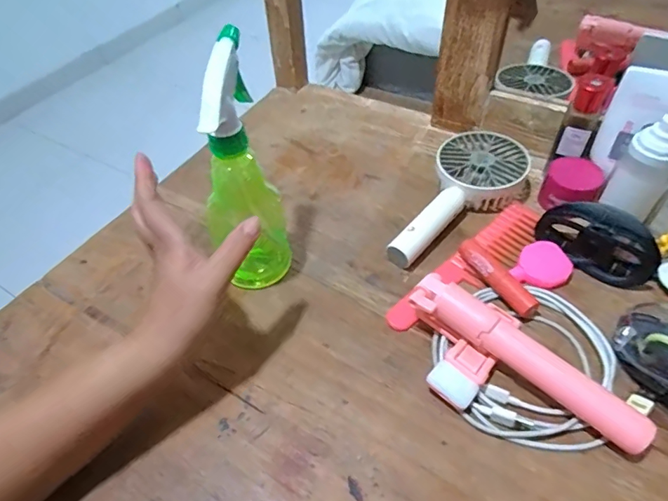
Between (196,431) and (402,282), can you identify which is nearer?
(196,431)

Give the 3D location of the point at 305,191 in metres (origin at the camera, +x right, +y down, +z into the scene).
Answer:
(-0.034, -0.069, 0.536)

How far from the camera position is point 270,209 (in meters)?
0.408

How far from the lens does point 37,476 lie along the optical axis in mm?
295

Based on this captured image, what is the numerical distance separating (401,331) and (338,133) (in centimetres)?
31.1

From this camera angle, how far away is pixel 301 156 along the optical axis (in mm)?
579

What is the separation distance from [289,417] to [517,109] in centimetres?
41.3

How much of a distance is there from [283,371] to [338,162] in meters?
0.284

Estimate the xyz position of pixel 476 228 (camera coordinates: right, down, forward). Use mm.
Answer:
(151, -24, 495)

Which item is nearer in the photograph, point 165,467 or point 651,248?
point 165,467

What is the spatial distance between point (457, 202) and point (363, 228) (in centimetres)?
9.9

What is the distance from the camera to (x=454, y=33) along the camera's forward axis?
50.8 centimetres

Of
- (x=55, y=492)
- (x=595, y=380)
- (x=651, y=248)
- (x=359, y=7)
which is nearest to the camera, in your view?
(x=55, y=492)

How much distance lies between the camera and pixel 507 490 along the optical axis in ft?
1.064

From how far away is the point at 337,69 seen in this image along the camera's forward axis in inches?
59.00

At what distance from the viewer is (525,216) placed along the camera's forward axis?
0.491 m

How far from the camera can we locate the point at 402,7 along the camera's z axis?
4.524 feet

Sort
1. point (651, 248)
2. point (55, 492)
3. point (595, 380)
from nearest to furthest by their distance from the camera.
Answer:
point (55, 492), point (595, 380), point (651, 248)

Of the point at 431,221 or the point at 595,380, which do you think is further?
the point at 431,221

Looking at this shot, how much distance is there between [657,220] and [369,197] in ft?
0.888

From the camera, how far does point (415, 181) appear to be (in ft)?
1.832

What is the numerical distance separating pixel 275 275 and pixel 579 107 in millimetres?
345

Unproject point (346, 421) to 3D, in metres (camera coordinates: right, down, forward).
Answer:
(0.010, 0.132, 0.357)
